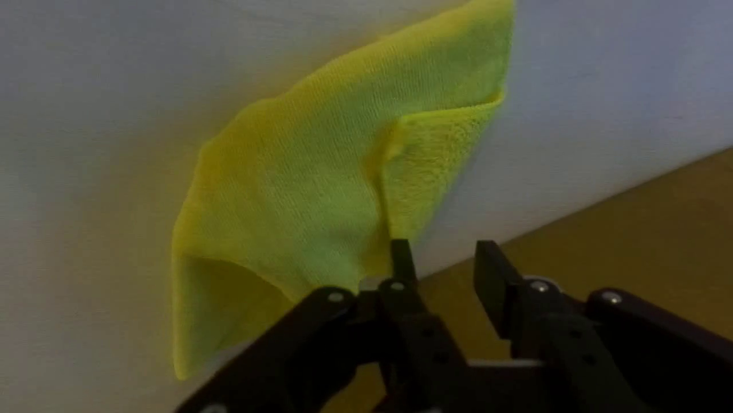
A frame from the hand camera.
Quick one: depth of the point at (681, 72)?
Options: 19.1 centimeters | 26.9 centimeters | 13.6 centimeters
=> 26.9 centimeters
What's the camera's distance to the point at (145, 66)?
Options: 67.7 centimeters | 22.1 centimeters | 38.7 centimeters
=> 22.1 centimeters
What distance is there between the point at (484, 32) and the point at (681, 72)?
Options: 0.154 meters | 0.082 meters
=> 0.154 meters
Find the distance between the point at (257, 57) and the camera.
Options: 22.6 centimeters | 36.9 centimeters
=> 22.6 centimeters
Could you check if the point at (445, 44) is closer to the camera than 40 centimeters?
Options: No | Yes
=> Yes
